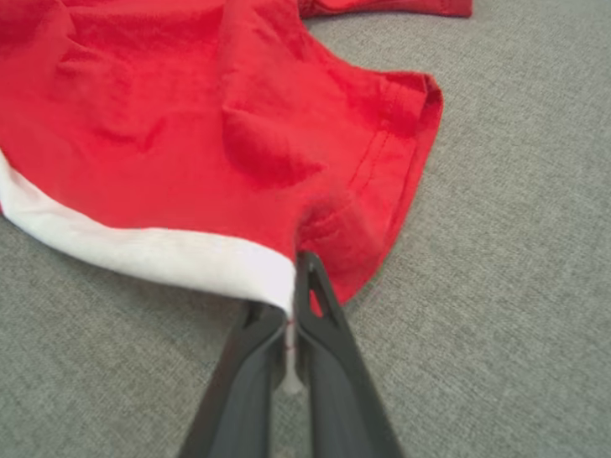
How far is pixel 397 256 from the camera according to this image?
14.5 cm

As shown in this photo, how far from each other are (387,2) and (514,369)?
0.189 m

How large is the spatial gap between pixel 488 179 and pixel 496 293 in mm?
48

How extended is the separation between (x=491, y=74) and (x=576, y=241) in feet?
0.303

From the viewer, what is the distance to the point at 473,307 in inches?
5.36

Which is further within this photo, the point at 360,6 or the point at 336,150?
the point at 360,6

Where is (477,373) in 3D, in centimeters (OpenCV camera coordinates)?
(5.1, 4.3, 12.6)

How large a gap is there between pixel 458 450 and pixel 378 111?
124mm

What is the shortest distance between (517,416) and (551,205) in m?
0.079

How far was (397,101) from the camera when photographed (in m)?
0.172

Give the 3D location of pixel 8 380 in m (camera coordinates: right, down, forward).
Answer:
(-0.096, 0.049, 0.126)

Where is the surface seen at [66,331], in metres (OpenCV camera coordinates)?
(-0.079, 0.034, 0.132)

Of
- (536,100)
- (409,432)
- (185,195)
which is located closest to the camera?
(409,432)

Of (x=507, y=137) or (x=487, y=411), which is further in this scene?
(x=507, y=137)

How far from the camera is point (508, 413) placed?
0.396 ft

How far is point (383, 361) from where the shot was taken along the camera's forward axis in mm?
127

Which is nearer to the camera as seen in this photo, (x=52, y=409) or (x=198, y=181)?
(x=52, y=409)

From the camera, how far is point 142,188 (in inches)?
5.98

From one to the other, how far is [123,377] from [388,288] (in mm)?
89

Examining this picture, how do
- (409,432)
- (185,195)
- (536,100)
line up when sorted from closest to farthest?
(409,432) < (185,195) < (536,100)

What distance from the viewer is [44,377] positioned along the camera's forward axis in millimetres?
126

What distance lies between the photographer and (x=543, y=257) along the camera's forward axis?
147 mm

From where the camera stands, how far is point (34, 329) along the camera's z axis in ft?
0.435
